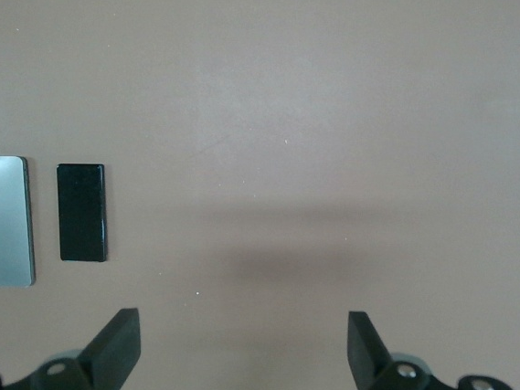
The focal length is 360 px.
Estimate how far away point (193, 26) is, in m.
0.528
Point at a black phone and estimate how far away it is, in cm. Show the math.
Location: (80, 180)
Edges: (80, 164), (84, 260)
Apparent size = sqrt((84 - 80)^2 + (260 - 164)^2) = 96 px
Real size: about 15.5 cm
Distance = focal length * real size / apparent size = 360 * 15.5 / 96 = 58.1 cm
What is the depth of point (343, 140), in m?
0.546
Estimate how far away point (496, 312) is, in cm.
57.5
